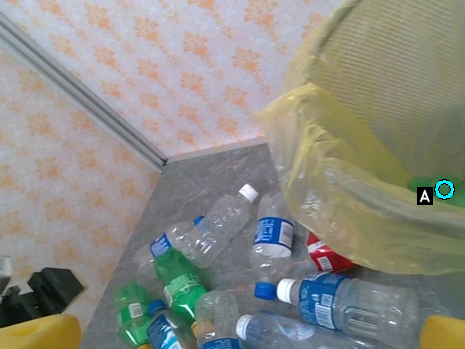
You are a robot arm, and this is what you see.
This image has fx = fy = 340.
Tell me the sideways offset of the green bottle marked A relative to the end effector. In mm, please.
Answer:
right by 173 millimetres
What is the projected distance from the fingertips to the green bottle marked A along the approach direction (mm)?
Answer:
approx. 206 millimetres
